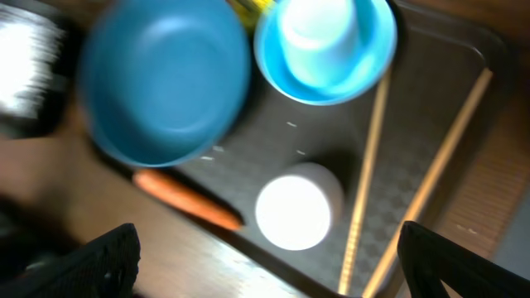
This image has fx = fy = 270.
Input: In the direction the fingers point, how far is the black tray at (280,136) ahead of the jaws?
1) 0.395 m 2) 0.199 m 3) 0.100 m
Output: 2
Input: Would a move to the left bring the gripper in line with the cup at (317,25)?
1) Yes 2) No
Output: 2
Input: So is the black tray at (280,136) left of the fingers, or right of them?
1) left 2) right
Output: 2
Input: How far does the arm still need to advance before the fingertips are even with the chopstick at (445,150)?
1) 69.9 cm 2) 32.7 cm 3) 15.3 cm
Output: 3
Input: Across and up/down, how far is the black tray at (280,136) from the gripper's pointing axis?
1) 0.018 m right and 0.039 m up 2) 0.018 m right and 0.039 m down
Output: 2
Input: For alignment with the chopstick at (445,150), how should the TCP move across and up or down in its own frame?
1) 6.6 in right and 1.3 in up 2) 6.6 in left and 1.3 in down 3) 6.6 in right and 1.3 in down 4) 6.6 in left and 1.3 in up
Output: 3
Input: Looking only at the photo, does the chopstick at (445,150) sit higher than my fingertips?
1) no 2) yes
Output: 2
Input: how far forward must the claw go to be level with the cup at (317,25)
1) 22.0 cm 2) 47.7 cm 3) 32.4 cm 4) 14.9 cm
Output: 4
